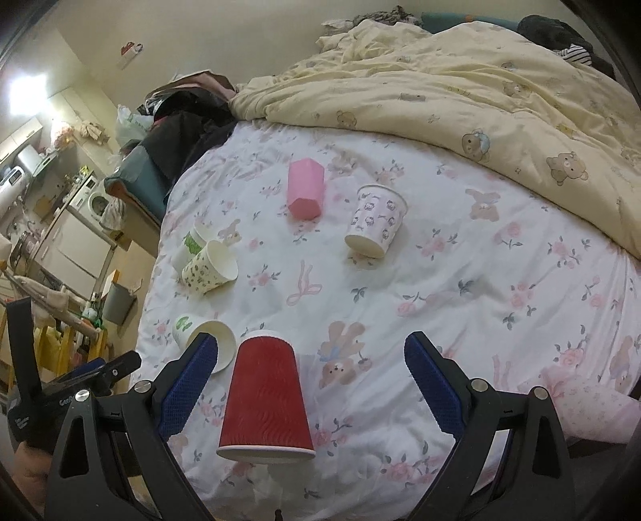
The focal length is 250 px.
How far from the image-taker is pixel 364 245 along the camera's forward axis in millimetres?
290

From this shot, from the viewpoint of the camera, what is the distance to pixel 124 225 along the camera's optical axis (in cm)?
75.6

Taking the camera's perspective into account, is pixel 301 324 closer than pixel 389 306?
No

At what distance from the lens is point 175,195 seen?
61.8 cm

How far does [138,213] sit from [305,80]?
2.197ft

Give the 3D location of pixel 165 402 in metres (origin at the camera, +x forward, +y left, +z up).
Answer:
(0.064, 0.049, -0.046)

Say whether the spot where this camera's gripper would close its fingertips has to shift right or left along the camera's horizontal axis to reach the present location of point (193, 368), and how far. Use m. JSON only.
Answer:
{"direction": "left", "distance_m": 0.050}

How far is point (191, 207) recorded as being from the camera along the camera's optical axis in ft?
1.852

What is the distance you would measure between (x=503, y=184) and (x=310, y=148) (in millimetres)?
411

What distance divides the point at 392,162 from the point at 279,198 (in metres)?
0.218

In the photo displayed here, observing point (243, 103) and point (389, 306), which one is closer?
point (389, 306)

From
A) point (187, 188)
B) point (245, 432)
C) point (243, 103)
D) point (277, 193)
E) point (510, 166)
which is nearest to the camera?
point (245, 432)

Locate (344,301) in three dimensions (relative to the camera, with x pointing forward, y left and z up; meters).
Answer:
(0.289, -0.040, -0.041)

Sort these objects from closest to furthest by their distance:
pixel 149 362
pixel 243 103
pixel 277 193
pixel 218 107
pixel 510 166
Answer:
pixel 510 166, pixel 149 362, pixel 277 193, pixel 243 103, pixel 218 107

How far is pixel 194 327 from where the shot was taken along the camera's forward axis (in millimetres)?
263

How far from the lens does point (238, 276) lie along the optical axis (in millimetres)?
381

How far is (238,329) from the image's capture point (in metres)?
0.325

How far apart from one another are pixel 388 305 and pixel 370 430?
0.136 meters

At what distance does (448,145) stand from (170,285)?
1.841ft

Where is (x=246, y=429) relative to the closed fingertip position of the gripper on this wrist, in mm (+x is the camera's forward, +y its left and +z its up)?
(27, 50, -89)

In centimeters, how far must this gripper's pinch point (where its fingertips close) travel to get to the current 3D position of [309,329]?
16.1

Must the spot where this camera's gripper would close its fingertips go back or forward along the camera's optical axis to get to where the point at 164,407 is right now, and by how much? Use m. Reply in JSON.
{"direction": "back", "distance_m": 0.067}

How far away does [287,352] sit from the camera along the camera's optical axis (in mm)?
240

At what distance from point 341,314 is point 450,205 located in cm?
20.6

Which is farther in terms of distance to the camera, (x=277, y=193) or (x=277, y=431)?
(x=277, y=193)

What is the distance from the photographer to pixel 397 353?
0.741ft

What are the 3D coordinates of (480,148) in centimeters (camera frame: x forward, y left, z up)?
(27.2, -25.5, 17.7)
